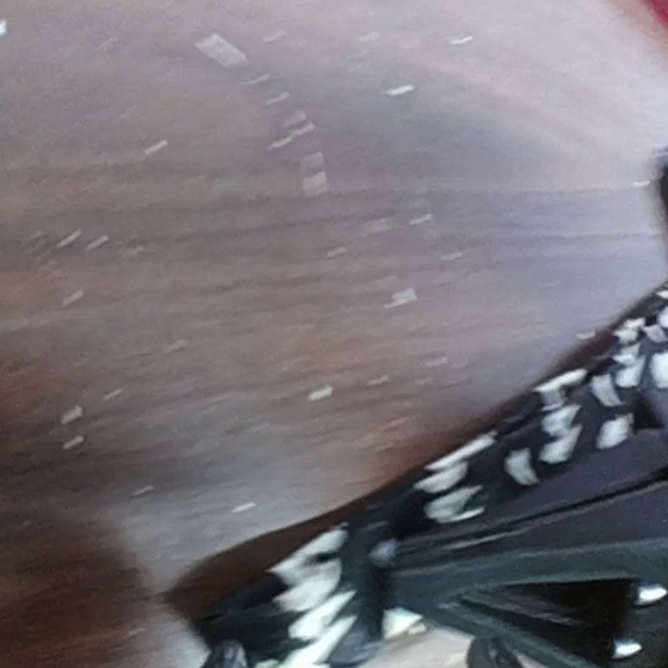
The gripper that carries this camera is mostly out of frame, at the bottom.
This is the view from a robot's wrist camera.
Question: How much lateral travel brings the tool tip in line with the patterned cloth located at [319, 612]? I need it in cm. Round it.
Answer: 1 cm to the left.

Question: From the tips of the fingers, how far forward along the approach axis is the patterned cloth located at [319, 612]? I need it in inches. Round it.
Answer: About 1 in.

